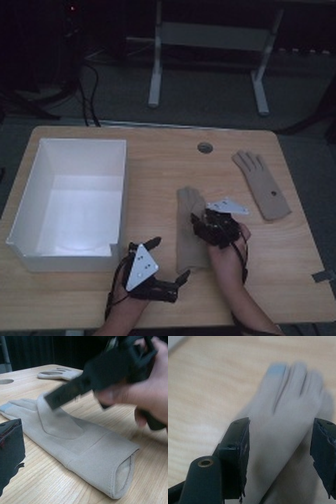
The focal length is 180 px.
* **camera range to the spot at (277, 432) (inches):** 5.3
* **the spot at (276, 389) distance from viewpoint (inches):** 6.7
* **the glove seen at (282, 404) depth from viewpoint (inches):** 6.1
* **farther from lens, the spot at (274, 442) or the spot at (246, 423):** spot at (274, 442)
* **the spot at (205, 419) depth (inches):** 6.8
* **the spot at (252, 480) range from camera (inches):** 4.4
